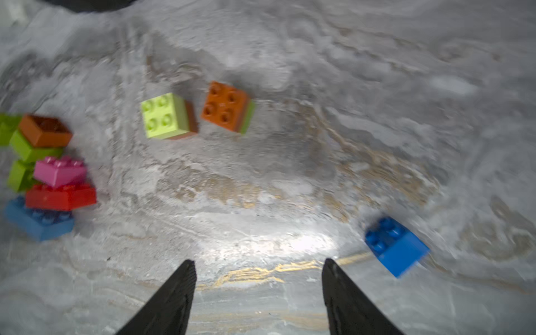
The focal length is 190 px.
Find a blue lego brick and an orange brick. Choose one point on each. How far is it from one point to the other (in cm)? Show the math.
Blue lego brick: pixel (399, 249), depth ≈ 14.1 cm
Orange brick: pixel (45, 131), depth ≈ 21.3 cm
Difference across the image ≈ 36.1 cm
Depth difference = 21.3 - 14.1 = 7.2 cm
Straight-line distance = √(difference across the image² + depth difference²) = √(36.1² + 7.2²) = 36.8 cm
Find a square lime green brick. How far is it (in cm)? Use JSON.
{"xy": [164, 113], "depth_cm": 16.8}
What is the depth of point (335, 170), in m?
0.178
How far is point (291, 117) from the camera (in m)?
0.184
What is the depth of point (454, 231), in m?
0.161
